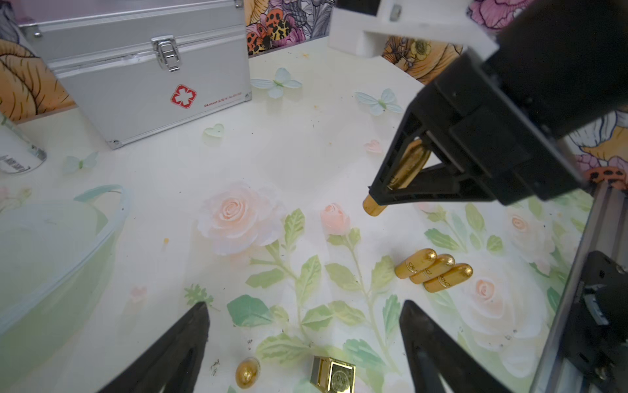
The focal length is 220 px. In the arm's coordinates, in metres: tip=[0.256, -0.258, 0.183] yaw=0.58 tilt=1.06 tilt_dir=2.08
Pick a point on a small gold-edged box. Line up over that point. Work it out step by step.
Small gold-edged box: pixel (332, 378)
Going straight down, the gripper lands at: (288, 333)
Offset right in the image ≈ 0.032 m
Offset up in the image ≈ -0.031 m
Image right, in the arm's axes = (cos(yaw), sin(yaw)) = (cos(0.58), sin(0.58)) = (0.836, 0.548)
Image up, in the arm's axes = (-sin(yaw), cos(yaw)) = (-0.548, 0.836)
Move = offset right · image right + offset up · image up = 0.032 · (0.836, 0.548) + (-0.031) · (-0.548, 0.836) = (0.044, -0.008) m
New position = tip + move = (0.256, -0.258) + (0.044, -0.008) = (0.300, -0.266) m
Length of the move = √(0.044² + (-0.008)²) = 0.045 m
Already lined up (within 0.02 m)? 0.045 ≥ 0.02, so no
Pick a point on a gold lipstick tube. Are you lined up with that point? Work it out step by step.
Gold lipstick tube: pixel (441, 266)
Going straight down, the gripper lands at: (288, 333)
Offset right in the image ≈ 0.168 m
Offset up in the image ≈ 0.059 m
Image right, in the arm's axes = (cos(yaw), sin(yaw)) = (cos(0.58), sin(0.58)) = (0.836, 0.548)
Image up, in the arm's axes = (-sin(yaw), cos(yaw)) = (-0.548, 0.836)
Move = offset right · image right + offset up · image up = 0.168 · (0.836, 0.548) + 0.059 · (-0.548, 0.836) = (0.108, 0.141) m
New position = tip + move = (0.256, -0.258) + (0.108, 0.141) = (0.364, -0.117) m
Length of the move = √(0.108² + 0.141²) = 0.178 m
Lined up (within 0.02 m)? 0.178 ≥ 0.02, so no
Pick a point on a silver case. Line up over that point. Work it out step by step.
Silver case: pixel (99, 53)
Going straight down, the gripper lands at: (288, 333)
Offset right in the image ≈ -0.248 m
Offset up in the image ≈ 0.266 m
Image right, in the arm's axes = (cos(yaw), sin(yaw)) = (cos(0.58), sin(0.58)) = (0.836, 0.548)
Image up, in the arm's axes = (-sin(yaw), cos(yaw)) = (-0.548, 0.836)
Move = offset right · image right + offset up · image up = -0.248 · (0.836, 0.548) + 0.266 · (-0.548, 0.836) = (-0.353, 0.086) m
New position = tip + move = (0.256, -0.258) + (-0.353, 0.086) = (-0.097, -0.172) m
Length of the move = √((-0.353)² + 0.086²) = 0.363 m
Already lined up (within 0.02 m)? 0.363 ≥ 0.02, so no
